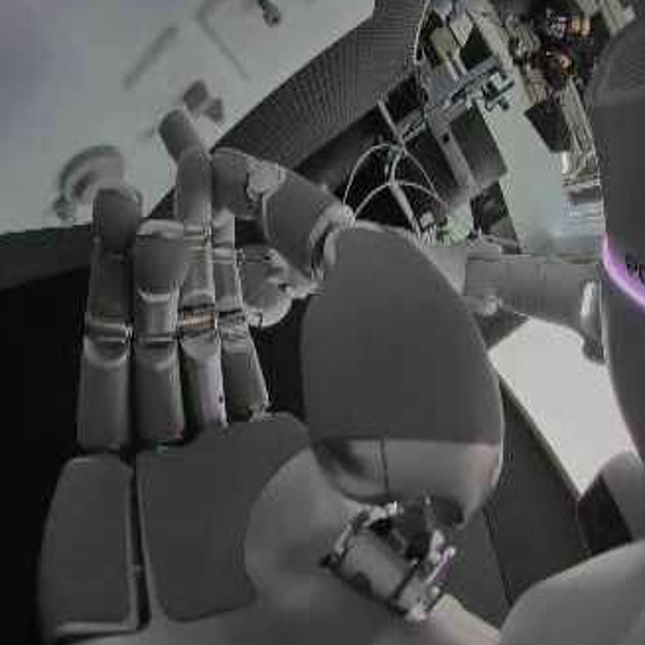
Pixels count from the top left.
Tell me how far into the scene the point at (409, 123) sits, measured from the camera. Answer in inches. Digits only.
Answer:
43.6
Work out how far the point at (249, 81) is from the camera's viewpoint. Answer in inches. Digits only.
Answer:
8.5
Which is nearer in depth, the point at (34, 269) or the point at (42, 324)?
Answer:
point at (34, 269)
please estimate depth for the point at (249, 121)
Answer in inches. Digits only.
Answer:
11.9
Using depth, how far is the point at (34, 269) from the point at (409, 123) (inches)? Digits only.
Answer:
55.2
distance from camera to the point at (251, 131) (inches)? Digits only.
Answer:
13.0
